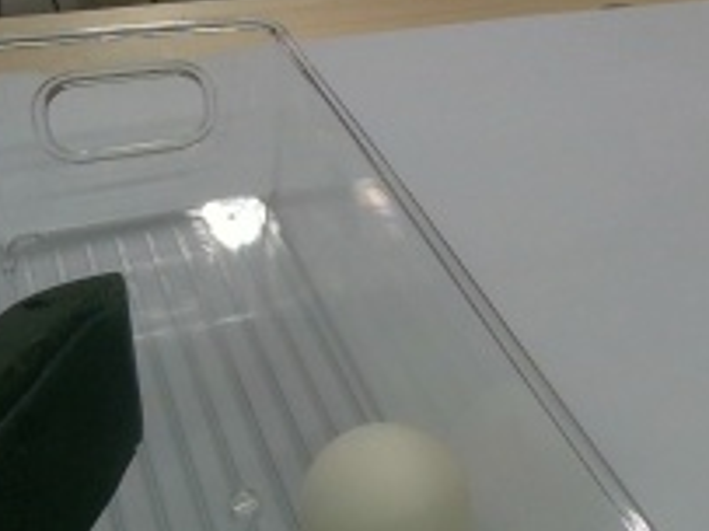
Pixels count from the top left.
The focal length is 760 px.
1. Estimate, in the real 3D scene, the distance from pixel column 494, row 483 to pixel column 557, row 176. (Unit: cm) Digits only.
15.9
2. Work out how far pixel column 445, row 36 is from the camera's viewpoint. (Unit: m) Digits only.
0.412
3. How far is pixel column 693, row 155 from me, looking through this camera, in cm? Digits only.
35.0
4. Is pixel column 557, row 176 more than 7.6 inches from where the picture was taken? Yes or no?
Yes.
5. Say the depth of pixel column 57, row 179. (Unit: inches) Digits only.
10.3
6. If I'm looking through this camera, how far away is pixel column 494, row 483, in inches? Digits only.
8.4
